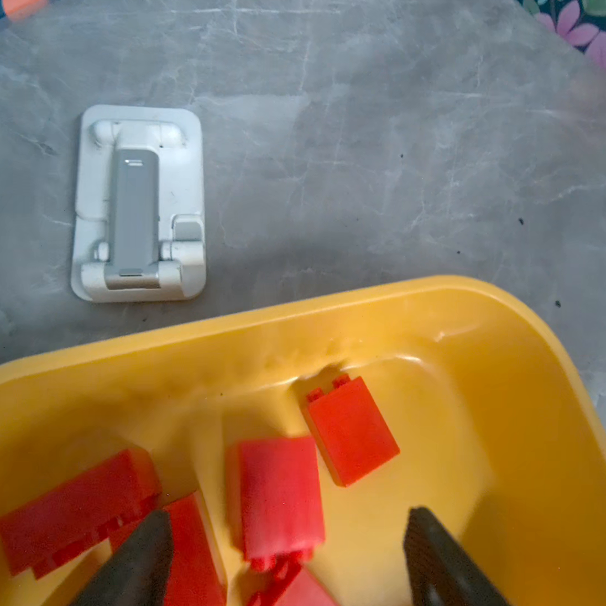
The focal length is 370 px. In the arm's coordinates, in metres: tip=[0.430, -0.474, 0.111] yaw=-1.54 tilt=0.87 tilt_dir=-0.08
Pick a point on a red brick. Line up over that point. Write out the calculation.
Red brick: pixel (279, 495)
Going straight down, the gripper lands at: (273, 513)
Gap right in the picture ≈ 0.002 m
Gap up in the picture ≈ 0.007 m
Picture right, in the arm's axes = (cos(yaw), sin(yaw)) = (cos(-1.54), sin(-1.54)) = (0.031, -1.000)
Picture up, in the arm's axes = (-sin(yaw), cos(yaw)) = (1.000, 0.031)
Move = gap right × picture right + gap up × picture up = 0.002 × (0.031, -1.000) + 0.007 × (1.000, 0.031) = (0.007, -0.002) m
New position = tip + move = (0.430, -0.474) + (0.007, -0.002) = (0.437, -0.476) m
Length of the move = √(0.007² + (-0.002)²) = 0.007 m
Lined up before moving (within 0.02 m)? 0.007 < 0.02, so yes
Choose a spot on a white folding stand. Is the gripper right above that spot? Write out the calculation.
White folding stand: pixel (138, 205)
Going straight down, the gripper lands at: (273, 513)
Gap right in the picture ≈ -0.070 m
Gap up in the picture ≈ 0.131 m
Picture right, in the arm's axes = (cos(yaw), sin(yaw)) = (cos(-1.54), sin(-1.54)) = (0.031, -1.000)
Picture up, in the arm's axes = (-sin(yaw), cos(yaw)) = (1.000, 0.031)
Move = gap right × picture right + gap up × picture up = -0.070 × (0.031, -1.000) + 0.131 × (1.000, 0.031) = (0.129, 0.074) m
New position = tip + move = (0.430, -0.474) + (0.129, 0.074) = (0.559, -0.400) m
Length of the move = √(0.129² + 0.074²) = 0.149 m
Lined up (within 0.02 m)? 0.149 ≥ 0.02, so no
